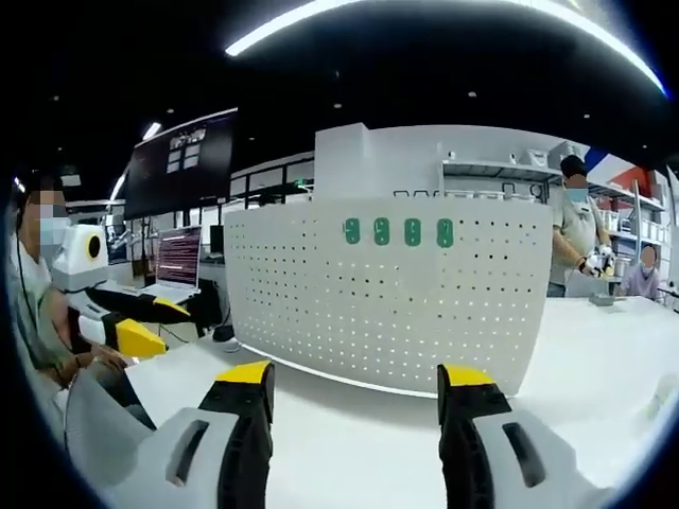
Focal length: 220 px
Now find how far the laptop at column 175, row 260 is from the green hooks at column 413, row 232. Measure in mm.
approx. 878mm

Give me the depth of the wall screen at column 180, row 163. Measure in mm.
approx. 572mm

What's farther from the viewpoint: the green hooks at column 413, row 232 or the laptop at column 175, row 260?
the laptop

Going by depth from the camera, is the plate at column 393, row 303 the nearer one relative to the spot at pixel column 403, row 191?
yes

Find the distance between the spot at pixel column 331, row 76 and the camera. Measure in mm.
approx. 1791mm

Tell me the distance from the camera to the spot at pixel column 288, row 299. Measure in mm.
approx. 457mm

